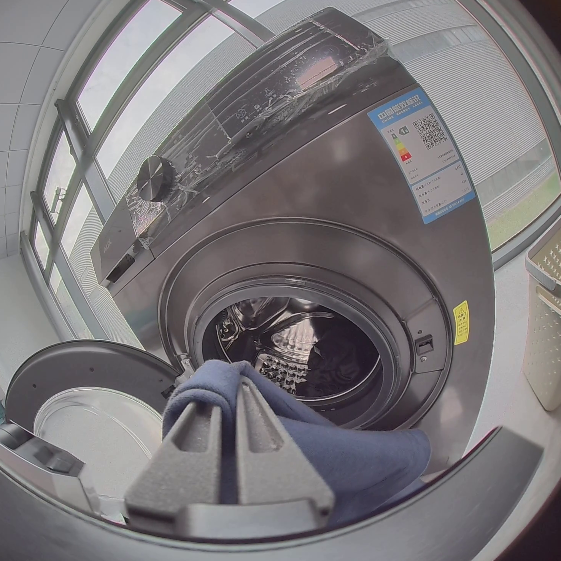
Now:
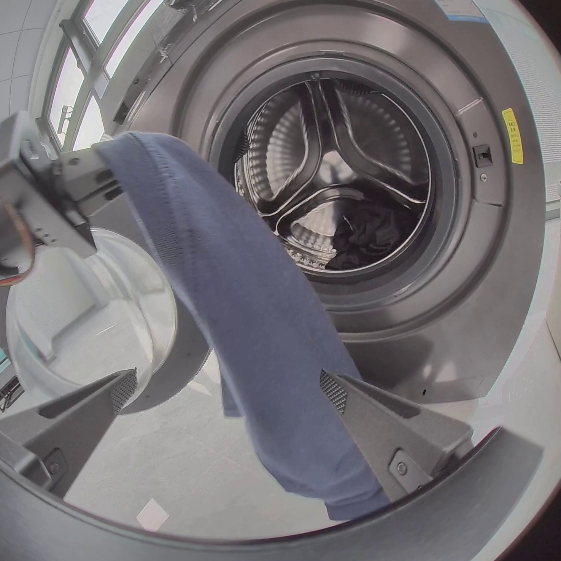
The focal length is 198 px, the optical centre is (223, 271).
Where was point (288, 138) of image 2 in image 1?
hidden
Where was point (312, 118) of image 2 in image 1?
hidden
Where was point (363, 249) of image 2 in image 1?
[333, 372]
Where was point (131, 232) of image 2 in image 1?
[135, 392]
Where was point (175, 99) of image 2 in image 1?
[161, 286]
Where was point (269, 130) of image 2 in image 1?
hidden
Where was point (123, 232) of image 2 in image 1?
[128, 392]
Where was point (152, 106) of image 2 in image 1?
[141, 283]
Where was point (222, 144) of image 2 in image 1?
[204, 332]
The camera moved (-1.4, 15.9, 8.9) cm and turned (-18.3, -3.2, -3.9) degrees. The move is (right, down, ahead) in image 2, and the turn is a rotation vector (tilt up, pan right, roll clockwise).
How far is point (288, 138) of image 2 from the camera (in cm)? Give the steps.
In image 1: hidden, so can't triangulate
Estimated depth ≈ 42.7 cm
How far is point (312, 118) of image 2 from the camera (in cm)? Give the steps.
In image 1: hidden, so can't triangulate
Estimated depth ≈ 36.0 cm
